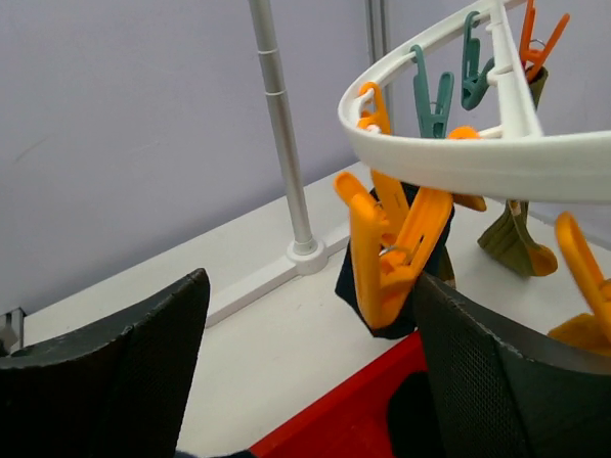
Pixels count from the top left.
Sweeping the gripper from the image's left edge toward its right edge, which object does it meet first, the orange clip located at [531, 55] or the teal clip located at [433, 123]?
the teal clip

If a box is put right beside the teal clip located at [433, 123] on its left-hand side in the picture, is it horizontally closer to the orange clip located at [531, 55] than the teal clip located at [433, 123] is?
no

